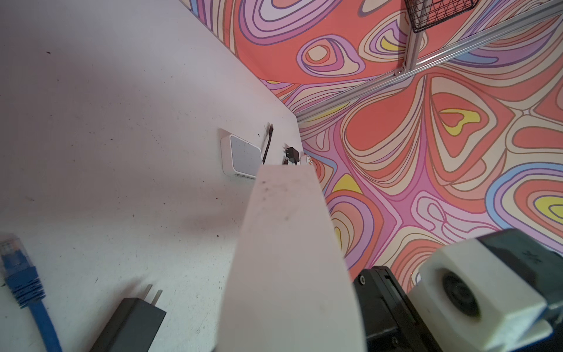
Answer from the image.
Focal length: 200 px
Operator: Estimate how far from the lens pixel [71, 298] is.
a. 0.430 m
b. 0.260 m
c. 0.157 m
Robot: c
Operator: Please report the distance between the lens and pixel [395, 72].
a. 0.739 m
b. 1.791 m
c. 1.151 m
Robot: a
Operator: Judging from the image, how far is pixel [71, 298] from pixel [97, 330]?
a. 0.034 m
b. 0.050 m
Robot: a
